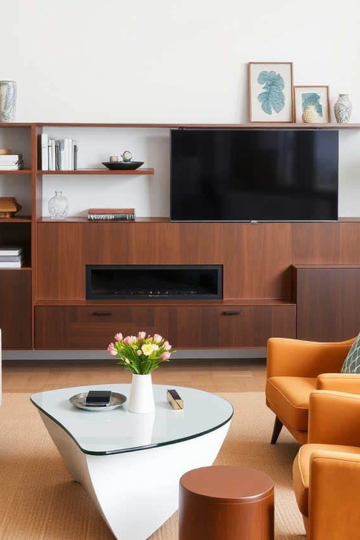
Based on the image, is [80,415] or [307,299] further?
[307,299]

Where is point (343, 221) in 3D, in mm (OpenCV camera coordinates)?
(1063, -318, 5194)

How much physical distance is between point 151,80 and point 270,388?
2.43 meters

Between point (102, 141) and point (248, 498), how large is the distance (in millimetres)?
3452

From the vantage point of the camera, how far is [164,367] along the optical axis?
17.9 ft

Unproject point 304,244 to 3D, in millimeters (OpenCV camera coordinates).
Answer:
(806, -171, 5169)

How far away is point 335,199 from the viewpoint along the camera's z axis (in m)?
5.25

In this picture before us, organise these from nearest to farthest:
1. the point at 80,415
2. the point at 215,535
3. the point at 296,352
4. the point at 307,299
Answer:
the point at 215,535 < the point at 80,415 < the point at 296,352 < the point at 307,299

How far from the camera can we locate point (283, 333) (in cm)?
514

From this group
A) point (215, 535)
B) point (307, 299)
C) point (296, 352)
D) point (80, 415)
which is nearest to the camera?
point (215, 535)

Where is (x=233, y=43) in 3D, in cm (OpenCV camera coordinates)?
(36, -155, 532)

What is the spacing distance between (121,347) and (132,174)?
2399 mm

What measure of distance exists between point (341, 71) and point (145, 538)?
3.62 meters

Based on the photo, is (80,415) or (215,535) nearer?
(215,535)

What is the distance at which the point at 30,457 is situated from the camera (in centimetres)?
375

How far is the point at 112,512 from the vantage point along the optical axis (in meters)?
2.83

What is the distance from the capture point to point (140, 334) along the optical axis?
10.2 feet

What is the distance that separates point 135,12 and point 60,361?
246 cm

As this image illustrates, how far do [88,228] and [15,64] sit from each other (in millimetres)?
1254

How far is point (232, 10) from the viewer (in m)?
5.30

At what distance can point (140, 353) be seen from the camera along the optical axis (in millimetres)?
3048

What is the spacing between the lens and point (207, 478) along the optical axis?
8.26 feet
